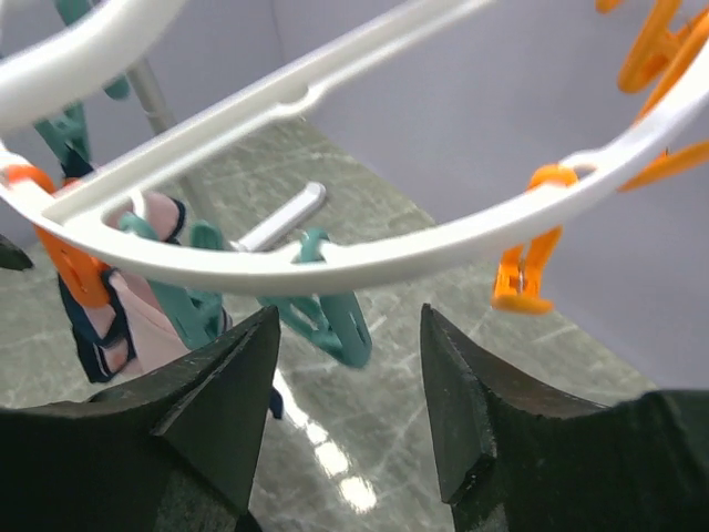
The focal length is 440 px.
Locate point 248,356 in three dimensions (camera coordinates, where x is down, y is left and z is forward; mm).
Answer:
(23, 29, 110)

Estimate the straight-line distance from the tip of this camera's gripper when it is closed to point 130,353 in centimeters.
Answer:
15.7

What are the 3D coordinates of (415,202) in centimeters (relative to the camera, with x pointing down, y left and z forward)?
(-9.6, -8.3, 68.1)

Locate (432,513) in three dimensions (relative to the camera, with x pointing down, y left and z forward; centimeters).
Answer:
(24.1, -6.7, 41.7)

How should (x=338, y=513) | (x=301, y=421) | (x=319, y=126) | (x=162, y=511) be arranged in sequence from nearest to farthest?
(x=162, y=511) → (x=338, y=513) → (x=301, y=421) → (x=319, y=126)

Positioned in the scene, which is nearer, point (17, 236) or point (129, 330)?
point (129, 330)

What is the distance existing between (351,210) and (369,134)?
129 millimetres

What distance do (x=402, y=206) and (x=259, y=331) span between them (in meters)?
0.57

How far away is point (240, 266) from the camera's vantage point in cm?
12.1

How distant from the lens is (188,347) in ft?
0.61

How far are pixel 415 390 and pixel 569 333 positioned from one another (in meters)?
0.20

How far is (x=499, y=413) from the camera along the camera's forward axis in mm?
67

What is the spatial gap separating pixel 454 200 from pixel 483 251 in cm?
51.0

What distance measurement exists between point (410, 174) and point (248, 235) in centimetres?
25.8

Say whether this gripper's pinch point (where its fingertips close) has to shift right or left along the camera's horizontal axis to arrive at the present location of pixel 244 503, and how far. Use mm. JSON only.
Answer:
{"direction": "left", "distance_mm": 24}

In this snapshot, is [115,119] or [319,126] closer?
[115,119]

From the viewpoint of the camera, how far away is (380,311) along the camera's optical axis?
0.56m

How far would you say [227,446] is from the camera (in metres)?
0.09

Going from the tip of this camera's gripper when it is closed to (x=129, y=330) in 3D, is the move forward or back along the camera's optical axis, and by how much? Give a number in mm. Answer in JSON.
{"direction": "forward", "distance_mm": 74}

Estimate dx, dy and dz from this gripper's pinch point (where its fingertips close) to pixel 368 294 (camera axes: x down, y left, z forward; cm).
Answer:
(2.2, -1.2, 42.9)

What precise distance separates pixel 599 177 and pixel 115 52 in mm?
189

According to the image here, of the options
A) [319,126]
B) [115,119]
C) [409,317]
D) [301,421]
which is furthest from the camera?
[319,126]

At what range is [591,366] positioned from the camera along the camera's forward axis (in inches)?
19.62

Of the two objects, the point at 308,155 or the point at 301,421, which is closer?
the point at 301,421

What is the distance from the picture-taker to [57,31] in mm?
568

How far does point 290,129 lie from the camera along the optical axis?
2.693 feet

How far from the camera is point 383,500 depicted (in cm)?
42.6
